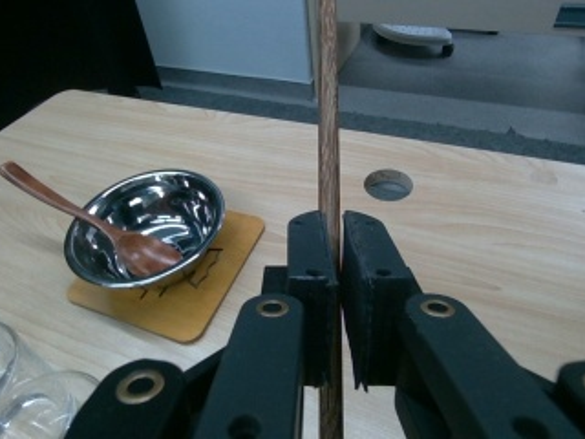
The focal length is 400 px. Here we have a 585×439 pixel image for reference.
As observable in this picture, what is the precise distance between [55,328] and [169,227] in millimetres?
125

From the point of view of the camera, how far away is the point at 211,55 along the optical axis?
174.8 centimetres

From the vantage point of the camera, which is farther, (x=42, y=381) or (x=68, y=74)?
(x=68, y=74)

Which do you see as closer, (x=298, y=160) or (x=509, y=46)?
(x=298, y=160)

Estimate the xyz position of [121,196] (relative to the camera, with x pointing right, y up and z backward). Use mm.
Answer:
(-161, 22, -376)

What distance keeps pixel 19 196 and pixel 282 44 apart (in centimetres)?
131.7

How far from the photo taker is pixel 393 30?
71.12 inches

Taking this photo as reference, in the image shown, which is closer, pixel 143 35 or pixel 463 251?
pixel 463 251

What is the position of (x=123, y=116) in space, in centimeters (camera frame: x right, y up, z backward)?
(-24.0, 14.7, -56.5)

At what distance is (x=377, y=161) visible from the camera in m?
0.439

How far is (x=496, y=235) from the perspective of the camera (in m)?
0.351

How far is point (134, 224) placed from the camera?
0.379m

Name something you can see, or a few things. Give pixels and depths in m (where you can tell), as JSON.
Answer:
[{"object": "metal bowl", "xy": [187, 207], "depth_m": 0.378}, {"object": "thin wooden stick", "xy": [328, 110]}, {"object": "spoon", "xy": [86, 220], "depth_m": 0.344}]

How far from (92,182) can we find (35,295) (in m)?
0.155

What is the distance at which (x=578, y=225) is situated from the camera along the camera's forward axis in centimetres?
34.9

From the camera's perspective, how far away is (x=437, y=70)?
172.7 centimetres

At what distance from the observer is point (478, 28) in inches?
49.93

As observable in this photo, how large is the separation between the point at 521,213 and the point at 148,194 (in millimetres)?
353
